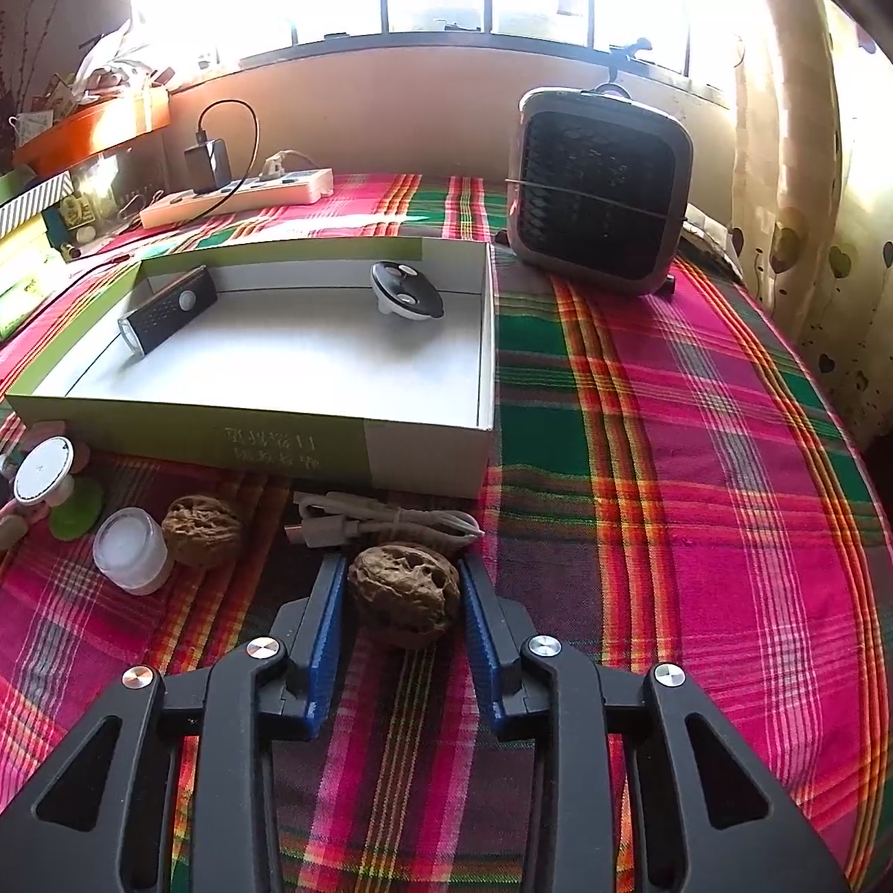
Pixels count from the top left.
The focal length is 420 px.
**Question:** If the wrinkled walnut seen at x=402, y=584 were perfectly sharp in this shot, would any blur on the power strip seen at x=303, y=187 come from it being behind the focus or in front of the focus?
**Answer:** behind the focus

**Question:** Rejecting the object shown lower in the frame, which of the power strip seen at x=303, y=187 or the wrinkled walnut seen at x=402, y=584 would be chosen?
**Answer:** the power strip

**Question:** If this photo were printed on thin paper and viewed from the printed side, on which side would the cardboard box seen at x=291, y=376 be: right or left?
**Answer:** left

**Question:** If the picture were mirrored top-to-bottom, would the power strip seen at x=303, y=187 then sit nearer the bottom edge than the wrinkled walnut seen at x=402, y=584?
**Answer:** yes

